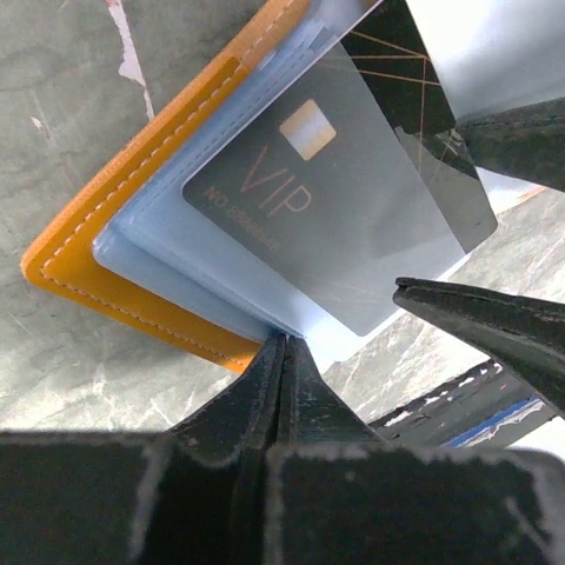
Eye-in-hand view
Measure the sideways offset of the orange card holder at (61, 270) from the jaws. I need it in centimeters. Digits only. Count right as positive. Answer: -4.2
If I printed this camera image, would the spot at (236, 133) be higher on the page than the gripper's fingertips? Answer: Yep
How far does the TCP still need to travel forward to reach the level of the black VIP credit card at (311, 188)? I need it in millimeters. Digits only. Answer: 6
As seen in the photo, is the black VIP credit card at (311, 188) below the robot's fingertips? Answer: Nope
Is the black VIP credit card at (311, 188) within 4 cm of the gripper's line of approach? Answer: Nope
